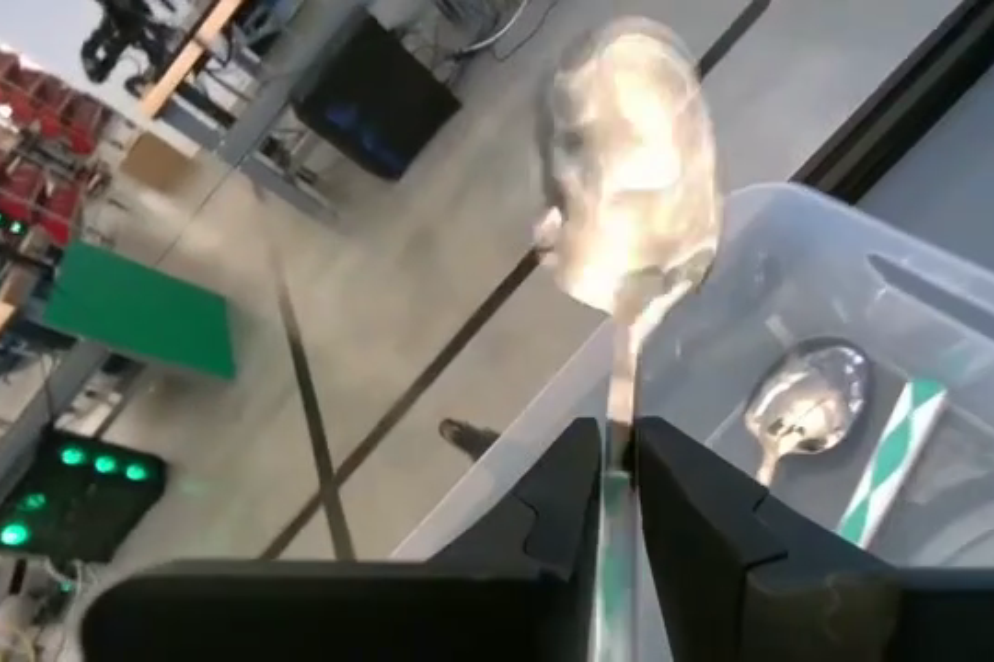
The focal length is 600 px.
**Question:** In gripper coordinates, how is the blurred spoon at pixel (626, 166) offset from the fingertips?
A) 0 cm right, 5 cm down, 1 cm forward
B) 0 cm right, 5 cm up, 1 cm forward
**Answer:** B

